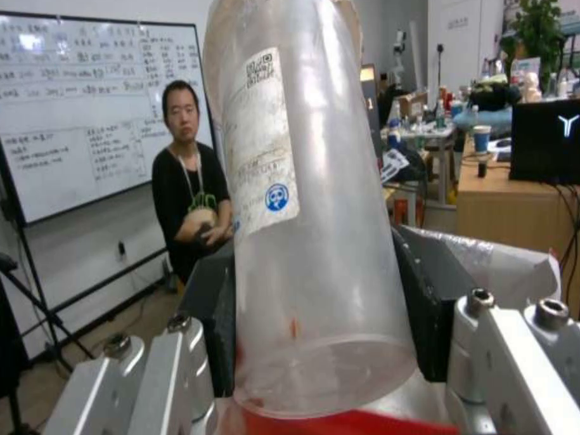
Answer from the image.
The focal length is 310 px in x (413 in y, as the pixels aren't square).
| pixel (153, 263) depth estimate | 2.70 meters. |
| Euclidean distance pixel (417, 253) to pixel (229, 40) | 0.09 meters. |
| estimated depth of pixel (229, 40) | 0.12 meters. |
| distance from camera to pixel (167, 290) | 2.71 meters. |
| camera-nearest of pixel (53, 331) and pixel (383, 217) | Pixel (383, 217). |
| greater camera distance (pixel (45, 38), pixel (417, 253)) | Pixel (45, 38). |
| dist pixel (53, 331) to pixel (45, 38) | 1.39 meters. |
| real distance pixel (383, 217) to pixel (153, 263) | 2.90 meters. |
